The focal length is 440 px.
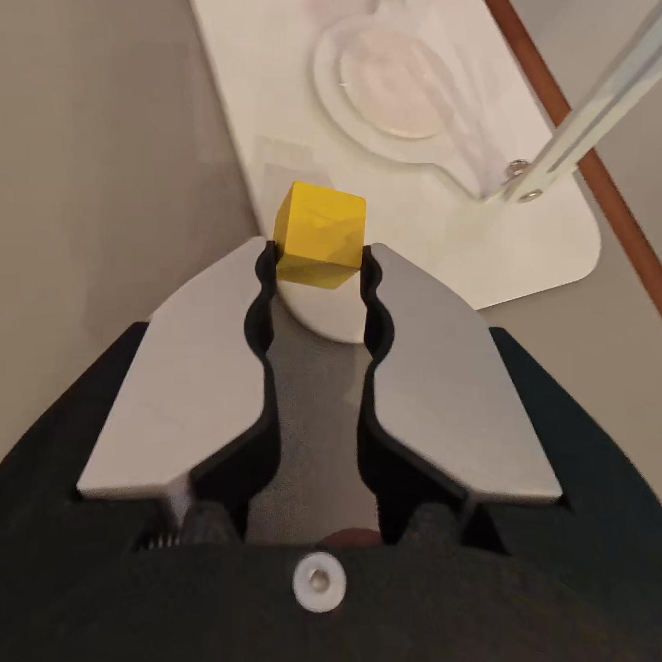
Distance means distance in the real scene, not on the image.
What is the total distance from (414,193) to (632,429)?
141 millimetres

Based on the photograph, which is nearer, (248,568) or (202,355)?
(248,568)

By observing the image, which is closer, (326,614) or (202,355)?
(326,614)

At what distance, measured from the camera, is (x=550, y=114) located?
23.9 cm

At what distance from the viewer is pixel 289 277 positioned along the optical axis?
0.486 ft

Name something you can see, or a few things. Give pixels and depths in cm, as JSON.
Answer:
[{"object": "white base plate", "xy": [294, 20], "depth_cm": 19.7}, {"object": "yellow cube", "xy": [318, 239], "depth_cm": 13.2}]

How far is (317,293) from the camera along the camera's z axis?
173mm

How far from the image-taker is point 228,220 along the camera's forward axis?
0.562 ft

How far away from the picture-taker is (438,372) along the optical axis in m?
0.086

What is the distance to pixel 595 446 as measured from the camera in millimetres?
75

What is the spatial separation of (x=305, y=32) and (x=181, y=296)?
0.169 m

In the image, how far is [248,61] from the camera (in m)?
0.185

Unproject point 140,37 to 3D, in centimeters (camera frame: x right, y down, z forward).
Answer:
(-8.4, -13.0, 17.5)

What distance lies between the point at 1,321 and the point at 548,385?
0.159 meters

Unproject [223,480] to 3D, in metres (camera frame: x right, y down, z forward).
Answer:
(-0.017, 0.022, 0.071)

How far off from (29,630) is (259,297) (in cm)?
6.6

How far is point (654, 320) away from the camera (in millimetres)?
225
